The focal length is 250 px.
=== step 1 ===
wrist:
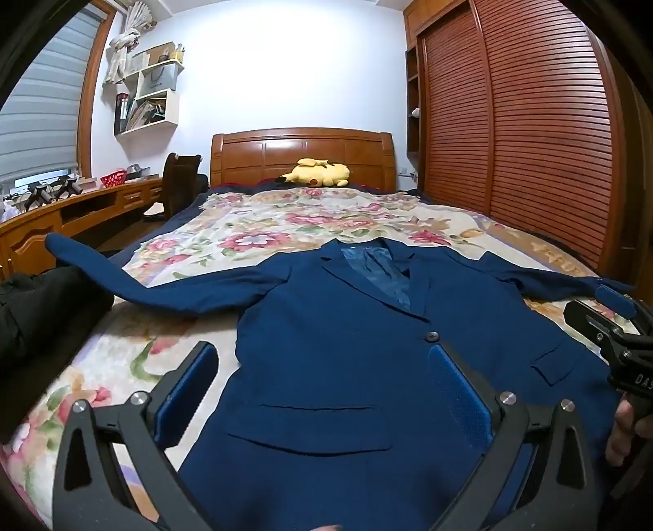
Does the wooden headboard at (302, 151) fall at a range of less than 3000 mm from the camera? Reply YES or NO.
YES

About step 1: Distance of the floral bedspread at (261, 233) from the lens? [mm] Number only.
773

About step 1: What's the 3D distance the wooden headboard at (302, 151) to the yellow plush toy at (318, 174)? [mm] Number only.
316

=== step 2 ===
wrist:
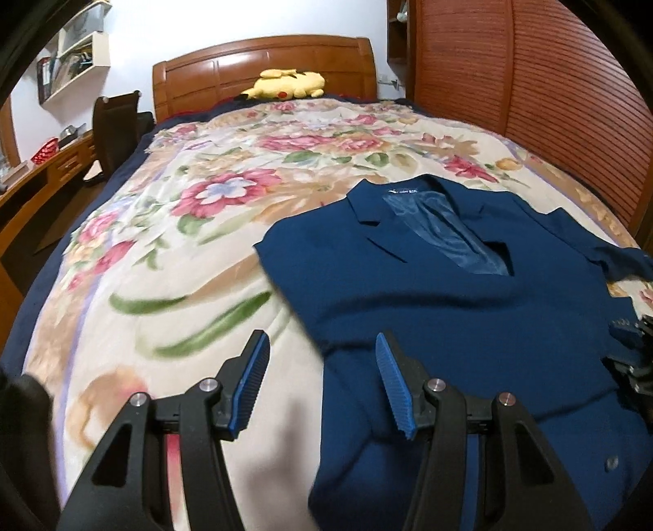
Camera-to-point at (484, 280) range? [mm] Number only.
207

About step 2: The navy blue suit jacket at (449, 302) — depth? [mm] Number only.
195

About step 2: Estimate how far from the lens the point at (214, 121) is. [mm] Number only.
969

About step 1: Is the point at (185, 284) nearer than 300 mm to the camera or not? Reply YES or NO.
NO

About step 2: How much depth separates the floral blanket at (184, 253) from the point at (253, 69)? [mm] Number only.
818

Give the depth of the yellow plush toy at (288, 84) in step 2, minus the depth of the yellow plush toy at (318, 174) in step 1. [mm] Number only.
-535

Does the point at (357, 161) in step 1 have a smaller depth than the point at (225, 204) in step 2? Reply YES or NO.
NO

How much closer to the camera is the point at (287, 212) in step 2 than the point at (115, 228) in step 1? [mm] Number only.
769

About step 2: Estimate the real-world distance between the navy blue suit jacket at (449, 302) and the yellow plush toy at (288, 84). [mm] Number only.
1387

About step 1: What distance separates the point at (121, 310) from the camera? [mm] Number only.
335

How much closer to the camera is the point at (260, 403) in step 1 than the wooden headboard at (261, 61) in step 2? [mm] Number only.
898

